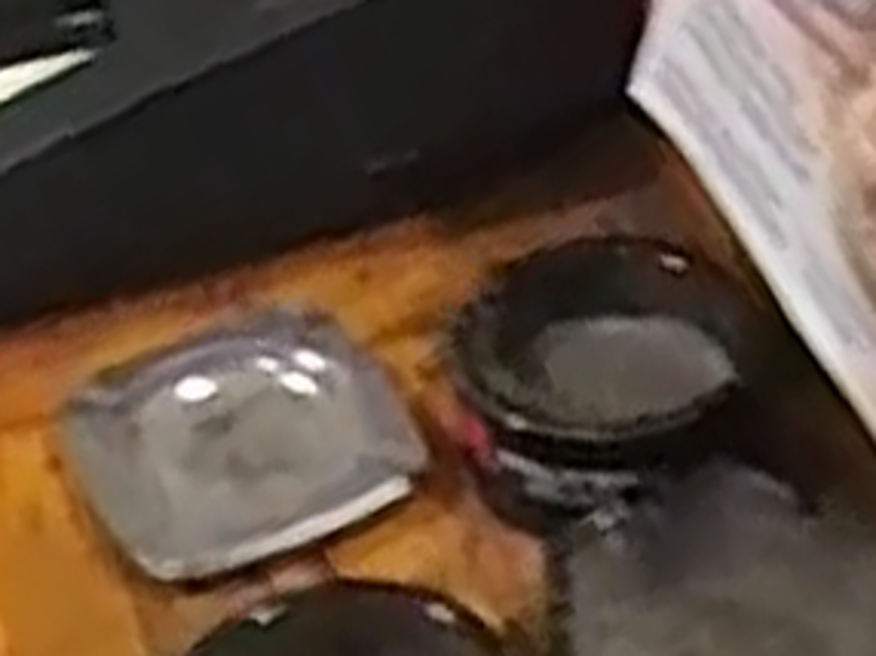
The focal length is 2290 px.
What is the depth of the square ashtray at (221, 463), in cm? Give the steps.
Endpoints: (87, 511), (393, 379)
Physical size ≈ 11.5 cm
Apparent size = √((393 - 87)² + (511 - 379)²) = 333 px
Distance = focal length · physical size / apparent size = 2290 · 11.5 / 333 = 79.1 cm
